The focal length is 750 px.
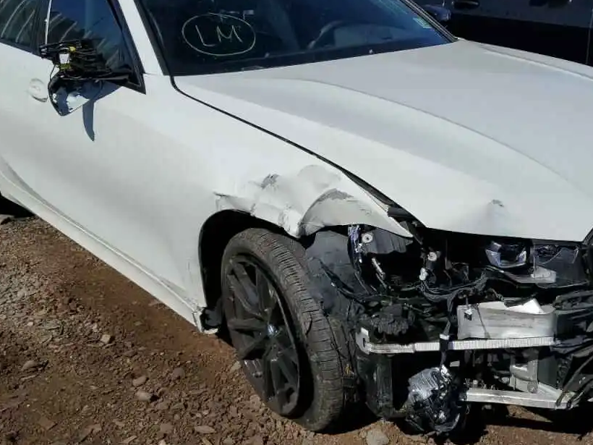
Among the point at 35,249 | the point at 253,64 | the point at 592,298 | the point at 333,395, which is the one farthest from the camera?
the point at 35,249

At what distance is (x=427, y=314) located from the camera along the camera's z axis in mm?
2205

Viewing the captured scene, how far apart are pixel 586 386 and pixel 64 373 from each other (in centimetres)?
228

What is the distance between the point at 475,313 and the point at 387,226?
1.20 feet

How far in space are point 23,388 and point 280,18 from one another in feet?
6.58

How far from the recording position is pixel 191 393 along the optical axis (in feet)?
10.5

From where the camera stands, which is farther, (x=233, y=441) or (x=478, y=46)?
(x=478, y=46)

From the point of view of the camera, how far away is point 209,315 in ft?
10.1

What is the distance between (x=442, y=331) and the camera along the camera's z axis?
86.7 inches

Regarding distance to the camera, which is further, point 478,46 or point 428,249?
point 478,46

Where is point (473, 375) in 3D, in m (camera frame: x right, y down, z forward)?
(0.56, 0.48, 2.32)

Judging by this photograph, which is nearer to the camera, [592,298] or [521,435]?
[592,298]

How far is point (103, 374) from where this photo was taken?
11.1 ft

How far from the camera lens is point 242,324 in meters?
2.91

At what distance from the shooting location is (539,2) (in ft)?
18.3

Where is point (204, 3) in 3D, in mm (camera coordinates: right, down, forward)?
(-407, -972, 3377)

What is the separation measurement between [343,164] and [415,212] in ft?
1.03

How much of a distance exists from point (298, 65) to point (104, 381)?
1618 millimetres

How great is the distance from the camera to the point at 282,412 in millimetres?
2850

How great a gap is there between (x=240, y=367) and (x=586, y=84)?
1.93m

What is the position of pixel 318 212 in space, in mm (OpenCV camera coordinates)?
(71, -32, 2366)

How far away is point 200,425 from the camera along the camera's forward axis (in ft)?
9.79

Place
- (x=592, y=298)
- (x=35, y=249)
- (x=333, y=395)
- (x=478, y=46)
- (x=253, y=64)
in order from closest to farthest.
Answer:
(x=592, y=298)
(x=333, y=395)
(x=253, y=64)
(x=478, y=46)
(x=35, y=249)
